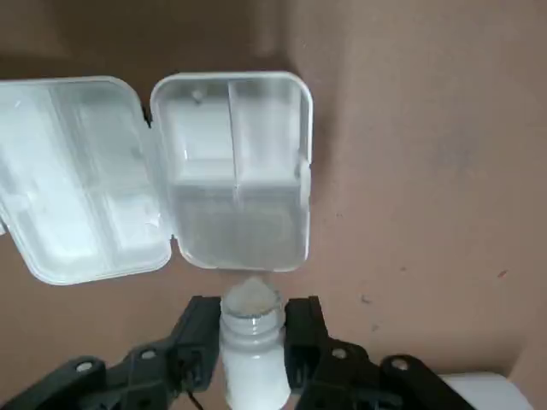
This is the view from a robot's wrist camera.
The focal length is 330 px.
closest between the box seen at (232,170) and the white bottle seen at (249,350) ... The white bottle
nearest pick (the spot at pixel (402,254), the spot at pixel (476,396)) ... The spot at pixel (402,254)
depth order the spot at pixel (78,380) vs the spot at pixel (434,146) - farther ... The spot at pixel (434,146)
